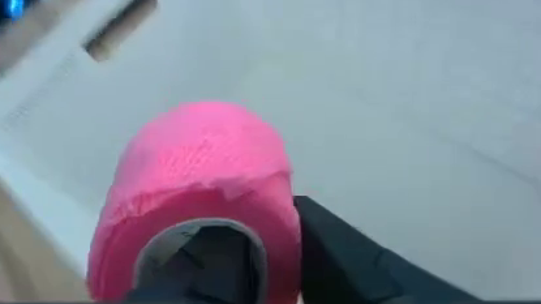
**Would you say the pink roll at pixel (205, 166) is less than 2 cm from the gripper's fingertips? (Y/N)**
N

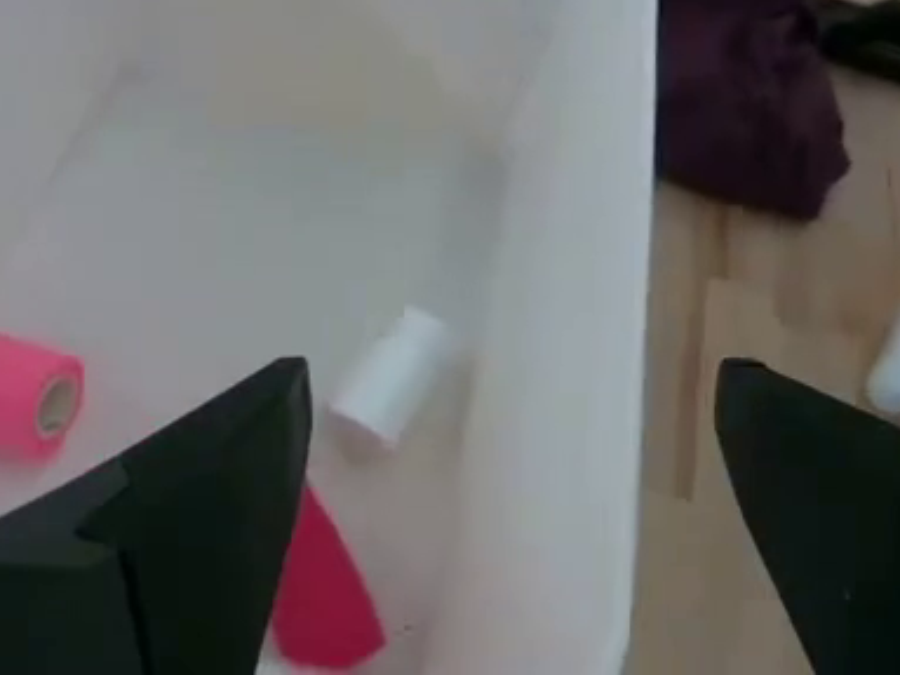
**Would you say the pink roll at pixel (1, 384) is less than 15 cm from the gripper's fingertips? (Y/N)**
N

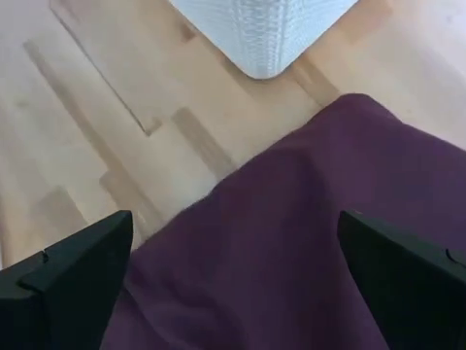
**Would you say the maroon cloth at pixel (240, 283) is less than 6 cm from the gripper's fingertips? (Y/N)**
N

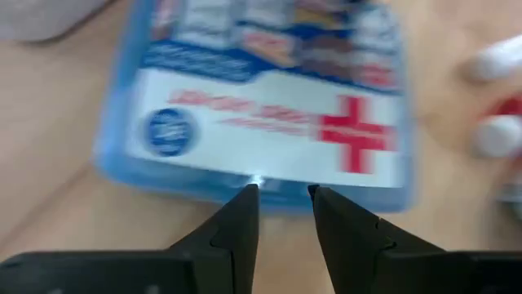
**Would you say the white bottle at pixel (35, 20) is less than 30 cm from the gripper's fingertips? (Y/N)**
Y

